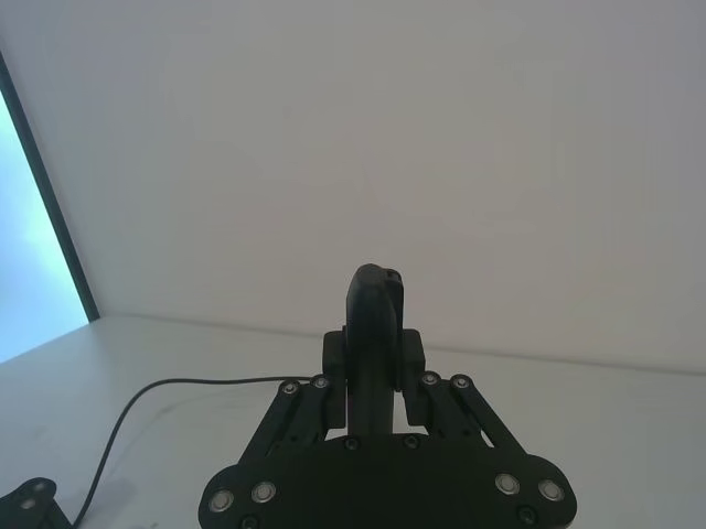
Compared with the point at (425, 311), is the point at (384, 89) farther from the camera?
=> No
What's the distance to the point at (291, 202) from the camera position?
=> Approx. 612mm
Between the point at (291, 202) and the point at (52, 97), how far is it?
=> Approx. 491mm
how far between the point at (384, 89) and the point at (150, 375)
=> Approx. 481mm
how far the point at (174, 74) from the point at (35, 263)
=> Approx. 557mm
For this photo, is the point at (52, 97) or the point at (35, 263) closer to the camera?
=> The point at (52, 97)
